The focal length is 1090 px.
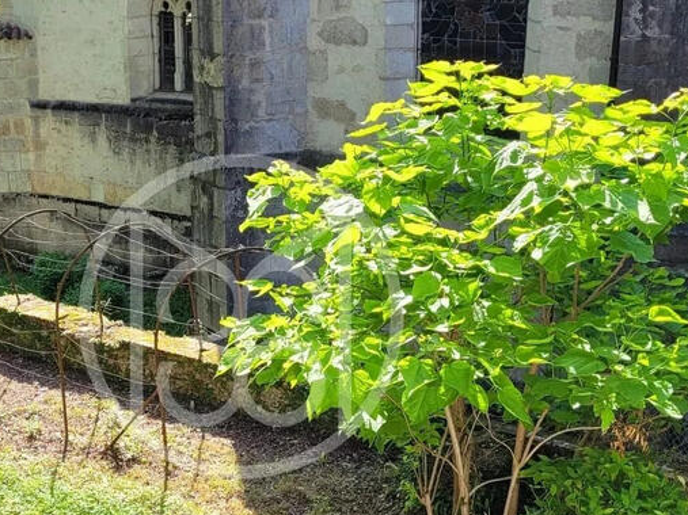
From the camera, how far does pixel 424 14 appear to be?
33.7ft

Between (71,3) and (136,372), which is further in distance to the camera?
(71,3)

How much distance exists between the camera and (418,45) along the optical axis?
33.7 feet

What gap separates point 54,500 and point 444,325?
4.02 metres

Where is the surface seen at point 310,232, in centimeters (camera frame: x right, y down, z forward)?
(-17, -12, 537)

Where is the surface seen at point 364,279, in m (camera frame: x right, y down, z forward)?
(0.09, 0.11, 5.38)

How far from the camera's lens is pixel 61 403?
950 centimetres

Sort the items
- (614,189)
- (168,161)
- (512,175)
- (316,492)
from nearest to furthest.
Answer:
1. (614,189)
2. (512,175)
3. (316,492)
4. (168,161)

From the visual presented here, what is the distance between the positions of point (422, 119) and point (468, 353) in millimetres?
1503

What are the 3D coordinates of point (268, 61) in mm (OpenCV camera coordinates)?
(-737, -1858, 10447)

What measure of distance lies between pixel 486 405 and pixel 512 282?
0.83 metres

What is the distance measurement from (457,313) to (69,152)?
456 inches

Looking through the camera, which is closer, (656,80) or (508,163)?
(508,163)

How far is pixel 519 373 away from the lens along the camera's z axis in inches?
335

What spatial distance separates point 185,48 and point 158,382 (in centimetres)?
663

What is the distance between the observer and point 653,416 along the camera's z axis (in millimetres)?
6581

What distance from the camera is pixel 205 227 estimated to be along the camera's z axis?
10.8m

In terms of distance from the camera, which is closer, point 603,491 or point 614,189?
point 614,189

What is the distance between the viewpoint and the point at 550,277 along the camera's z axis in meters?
5.72

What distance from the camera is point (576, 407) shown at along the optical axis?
199 inches

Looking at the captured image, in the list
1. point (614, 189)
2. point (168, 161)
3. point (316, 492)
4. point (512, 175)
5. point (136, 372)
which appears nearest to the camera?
point (614, 189)

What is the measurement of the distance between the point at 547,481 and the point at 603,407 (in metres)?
1.21

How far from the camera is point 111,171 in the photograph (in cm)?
1492
